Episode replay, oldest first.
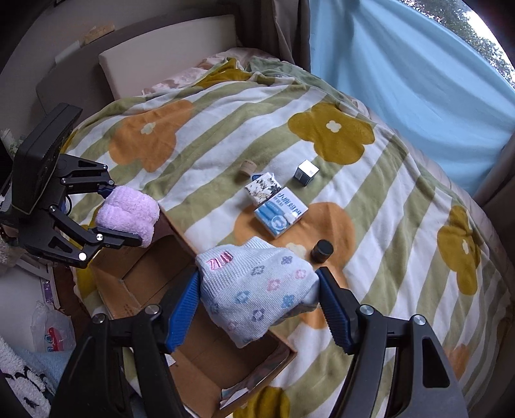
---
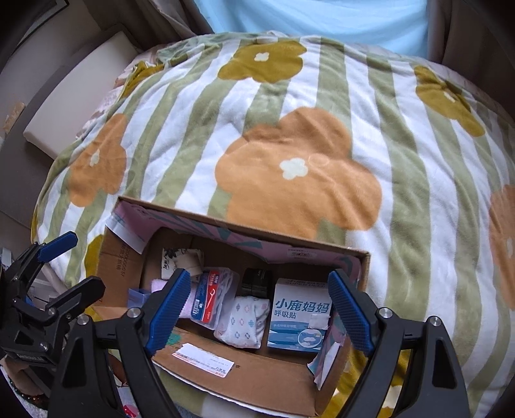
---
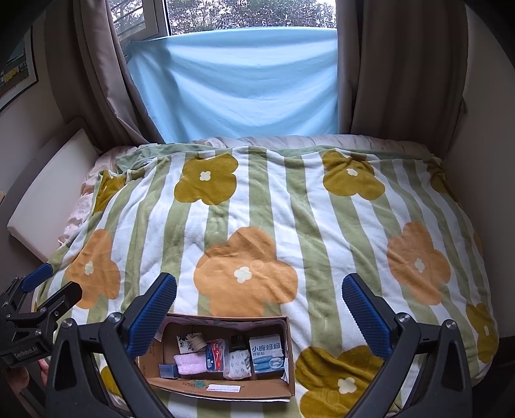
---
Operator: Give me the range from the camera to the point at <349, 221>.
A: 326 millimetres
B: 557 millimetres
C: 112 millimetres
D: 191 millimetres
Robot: B
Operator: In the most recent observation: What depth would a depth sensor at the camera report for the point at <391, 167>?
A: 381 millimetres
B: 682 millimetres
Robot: B
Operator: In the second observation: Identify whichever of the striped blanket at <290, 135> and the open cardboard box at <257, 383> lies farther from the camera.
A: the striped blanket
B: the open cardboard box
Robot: A
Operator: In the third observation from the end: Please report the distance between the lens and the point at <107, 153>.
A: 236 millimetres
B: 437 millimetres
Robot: B
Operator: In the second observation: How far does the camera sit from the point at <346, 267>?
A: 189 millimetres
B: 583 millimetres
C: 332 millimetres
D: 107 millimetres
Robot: A
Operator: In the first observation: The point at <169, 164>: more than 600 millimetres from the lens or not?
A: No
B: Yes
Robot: A
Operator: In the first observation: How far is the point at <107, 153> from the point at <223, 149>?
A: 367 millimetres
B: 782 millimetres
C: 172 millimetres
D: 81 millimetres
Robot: A
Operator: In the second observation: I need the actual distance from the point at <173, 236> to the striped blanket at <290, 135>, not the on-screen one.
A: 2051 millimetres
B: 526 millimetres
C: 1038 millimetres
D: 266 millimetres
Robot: D
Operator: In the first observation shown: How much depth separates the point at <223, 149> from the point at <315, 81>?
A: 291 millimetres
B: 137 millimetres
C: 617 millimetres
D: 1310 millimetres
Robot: B
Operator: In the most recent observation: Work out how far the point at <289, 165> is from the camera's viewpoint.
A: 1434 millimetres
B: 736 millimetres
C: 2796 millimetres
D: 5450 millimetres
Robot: B
